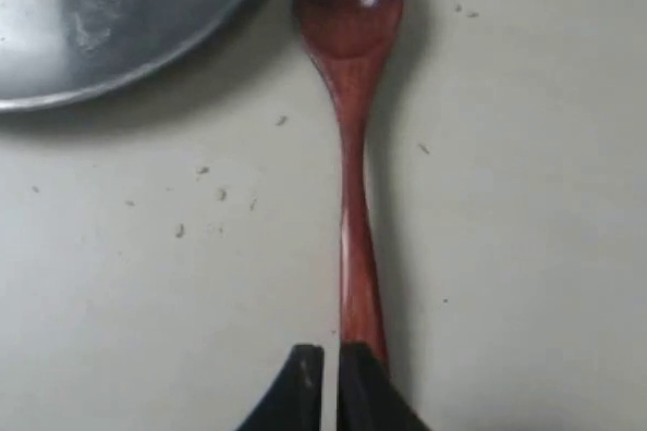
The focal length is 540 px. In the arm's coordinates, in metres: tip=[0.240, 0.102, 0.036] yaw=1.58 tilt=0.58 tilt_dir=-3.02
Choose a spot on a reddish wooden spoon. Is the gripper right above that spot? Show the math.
Reddish wooden spoon: pixel (350, 35)
Spot straight below the gripper: (341, 375)
Gap right in the picture ≈ 0.001 m
Gap up in the picture ≈ 0.119 m
Picture right, in the arm's axes = (cos(yaw), sin(yaw)) = (cos(1.58), sin(1.58)) = (-0.009, 1.000)
Picture up, in the arm's axes = (-sin(yaw), cos(yaw)) = (-1.000, -0.009)
Move = gap right * picture right + gap up * picture up = 0.001 * (-0.009, 1.000) + 0.119 * (-1.000, -0.009) = (-0.119, 0.000) m
Goal = tip + move = (0.240, 0.102) + (-0.119, 0.000) = (0.121, 0.102) m
Length of the move = sqrt((-0.119)^2 + 0.000^2) = 0.119 m
Lined up (within 0.02 m)? 0.119 >= 0.02, so no
